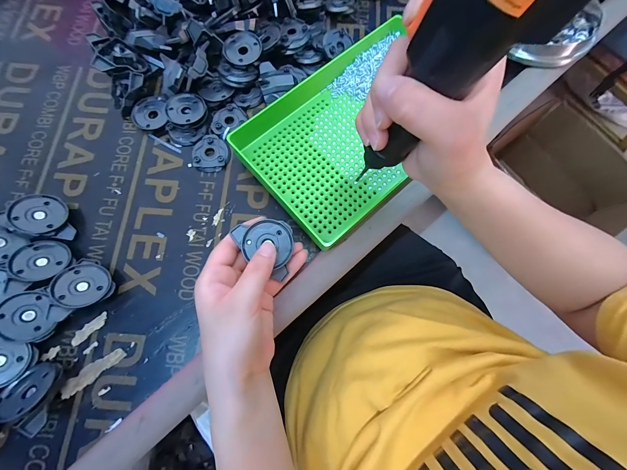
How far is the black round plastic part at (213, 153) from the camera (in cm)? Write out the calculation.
Edges: (191, 153), (230, 153)
True size: about 4.3 cm
Size in pixels = 230 - 191 = 39 px
Focal length: about 270 px
Depth = focal length * true size / size in pixels = 270 * 4.3 / 39 = 29.8 cm
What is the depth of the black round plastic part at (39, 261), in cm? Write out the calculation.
Edges: (9, 274), (69, 248)
True size: about 6.2 cm
Size in pixels = sqrt((69 - 9)^2 + (274 - 248)^2) = 65 px
Depth = focal length * true size / size in pixels = 270 * 6.2 / 65 = 25.8 cm
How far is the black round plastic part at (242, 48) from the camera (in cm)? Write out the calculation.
Edges: (222, 48), (262, 48)
True size: about 4.5 cm
Size in pixels = 262 - 222 = 40 px
Depth = focal length * true size / size in pixels = 270 * 4.5 / 40 = 30.4 cm
